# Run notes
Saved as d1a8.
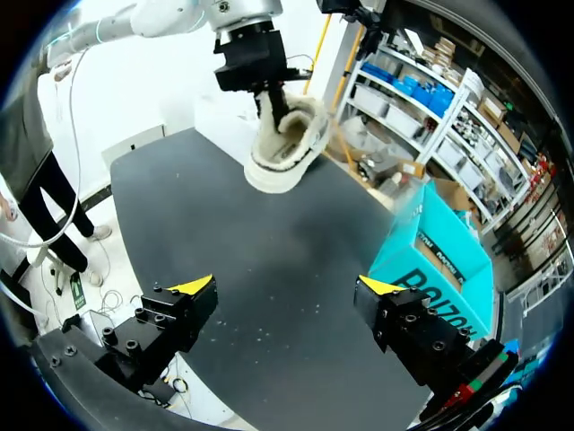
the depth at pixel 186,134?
Roughly 23in from the viewpoint.
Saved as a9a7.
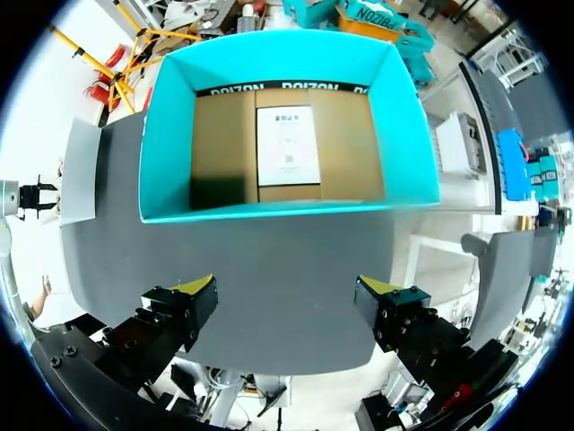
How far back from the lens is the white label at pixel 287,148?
Roughly 14in from the viewpoint.
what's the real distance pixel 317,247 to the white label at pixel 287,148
About 8in.
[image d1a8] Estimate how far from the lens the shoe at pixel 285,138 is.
It's about 11in away.
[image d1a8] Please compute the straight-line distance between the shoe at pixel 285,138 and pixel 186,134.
Somewhere around 21in.
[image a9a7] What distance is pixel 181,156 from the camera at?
Pixel 181,156 sits about 12in away.
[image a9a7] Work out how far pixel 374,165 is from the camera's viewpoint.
The camera is 14in from pixel 374,165.
